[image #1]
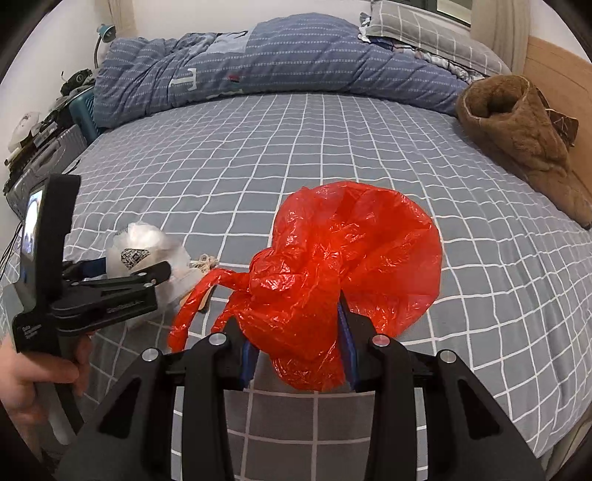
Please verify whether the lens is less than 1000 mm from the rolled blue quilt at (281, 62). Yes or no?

Yes

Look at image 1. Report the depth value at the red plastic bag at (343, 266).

About 110 mm

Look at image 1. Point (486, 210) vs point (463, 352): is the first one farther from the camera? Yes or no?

Yes

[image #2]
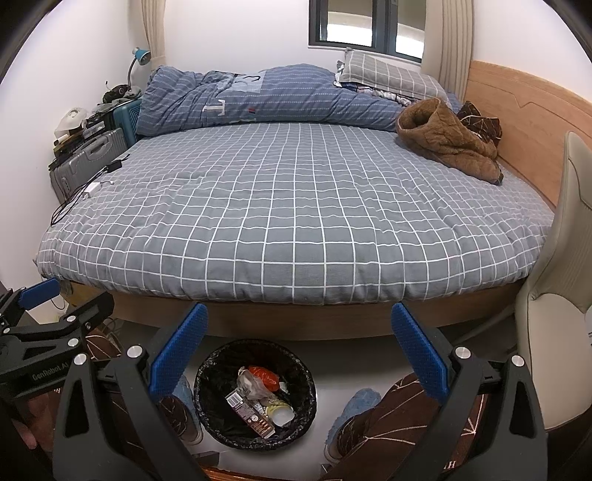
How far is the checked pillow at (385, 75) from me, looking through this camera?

About 902 mm

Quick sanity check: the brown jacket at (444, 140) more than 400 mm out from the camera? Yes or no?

Yes

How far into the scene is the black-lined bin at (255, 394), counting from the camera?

About 499 mm

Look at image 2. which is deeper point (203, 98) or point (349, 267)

Point (203, 98)

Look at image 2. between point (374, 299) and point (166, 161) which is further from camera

Point (166, 161)

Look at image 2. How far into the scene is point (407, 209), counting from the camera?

About 477 mm

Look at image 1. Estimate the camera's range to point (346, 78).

About 565 mm

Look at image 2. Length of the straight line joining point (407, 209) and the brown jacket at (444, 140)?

About 452 mm

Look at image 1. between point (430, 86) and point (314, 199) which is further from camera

Point (430, 86)

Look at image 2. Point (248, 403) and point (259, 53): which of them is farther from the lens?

Point (259, 53)

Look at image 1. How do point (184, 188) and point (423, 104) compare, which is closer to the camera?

Point (184, 188)

